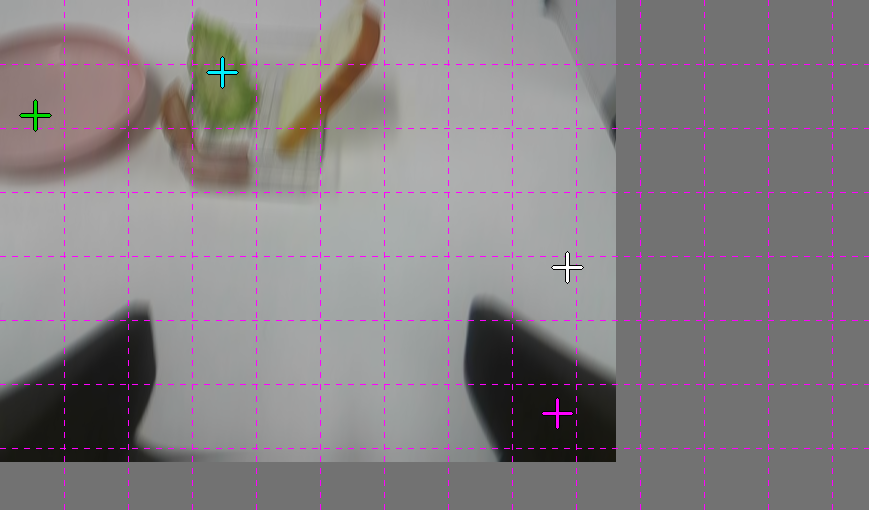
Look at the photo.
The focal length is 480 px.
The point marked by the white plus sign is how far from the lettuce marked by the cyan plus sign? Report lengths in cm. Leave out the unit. 37.2
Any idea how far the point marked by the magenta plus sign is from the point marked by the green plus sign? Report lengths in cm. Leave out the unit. 53.0
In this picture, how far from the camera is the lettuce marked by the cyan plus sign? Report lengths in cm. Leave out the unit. 50.3
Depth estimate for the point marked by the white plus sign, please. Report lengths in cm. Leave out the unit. 39.5
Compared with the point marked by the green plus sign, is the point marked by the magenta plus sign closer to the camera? Yes
